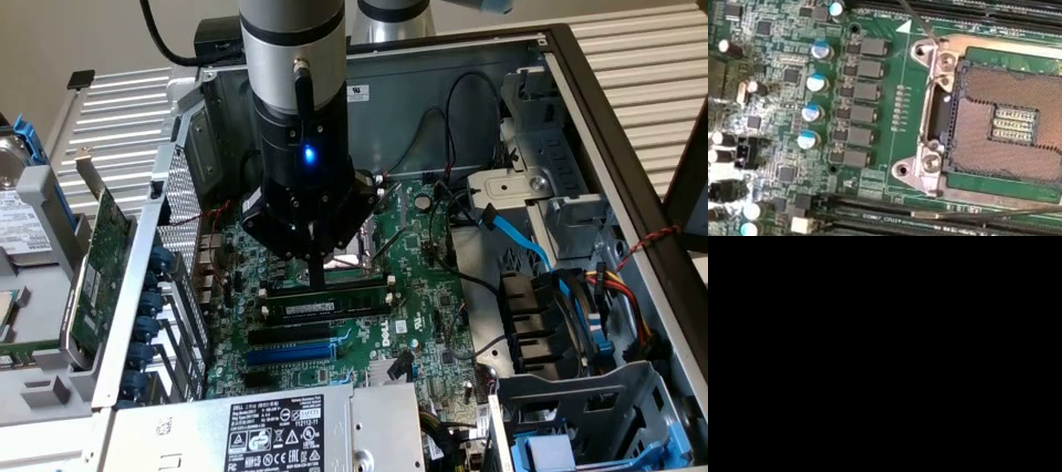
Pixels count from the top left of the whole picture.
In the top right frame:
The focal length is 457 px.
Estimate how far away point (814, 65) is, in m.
0.215
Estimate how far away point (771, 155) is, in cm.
21.5
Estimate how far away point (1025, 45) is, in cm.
21.1
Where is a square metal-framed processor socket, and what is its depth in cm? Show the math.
Pixel: (1014, 119)
Edge pixels: (1003, 205), (1024, 43)
Apparent size = √((1024 − 1003)² + (205 − 43)²) = 163 px
Real size ≈ 7.6 cm
Distance from the camera = focal length × real size / apparent size = 457 × 7.6 / 163 = 21.3 cm
